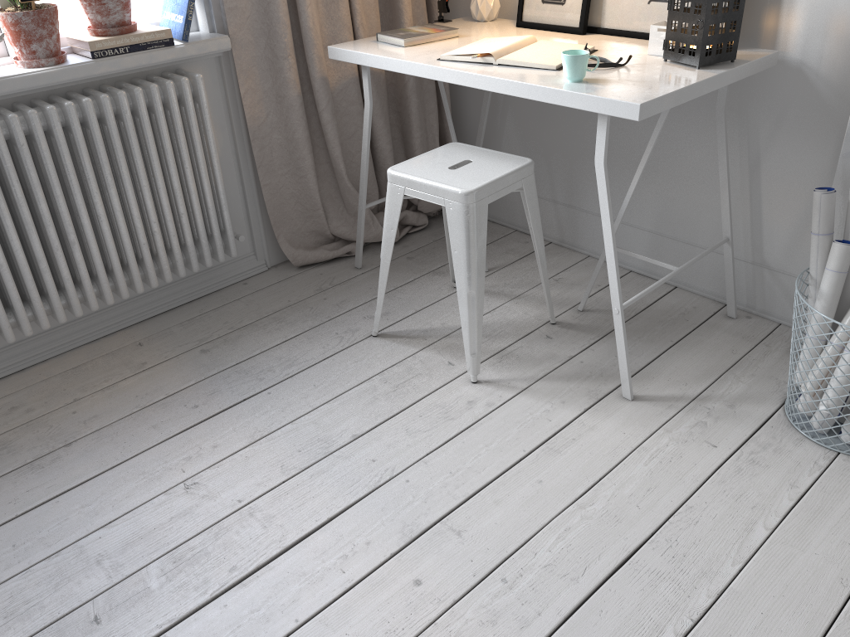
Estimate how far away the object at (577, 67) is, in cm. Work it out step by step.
Opposite edges: (575, 49), (575, 82)
True span ≈ 7.8 cm
Apparent span = 82 − 49 = 33 px
Focal length ≈ 740 px
Distance = focal length × true span / apparent span = 740 × 7.8 / 33 = 174.9 cm
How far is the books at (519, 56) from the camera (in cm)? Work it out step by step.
Opposite edges: (439, 58), (584, 46)
True span ≈ 39.1 cm
Apparent span = √((584 − 439)² + (58 − 46)²) = 145 px
Distance = focal length × true span / apparent span = 740 × 39.1 / 145 = 199.5 cm
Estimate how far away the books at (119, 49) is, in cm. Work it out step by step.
Opposite edges: (74, 53), (174, 42)
True span ≈ 28.6 cm
Apparent span = √((174 − 74)² + (53 − 42)²) = 101 px
Distance = focal length × true span / apparent span = 740 × 28.6 / 101 = 209.5 cm
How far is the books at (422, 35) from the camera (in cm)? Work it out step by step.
Opposite edges: (378, 41), (457, 29)
True span ≈ 24.7 cm
Apparent span = √((457 − 378)² + (41 − 29)²) = 80 px
Distance = focal length × true span / apparent span = 740 × 24.7 / 80 = 228.5 cm
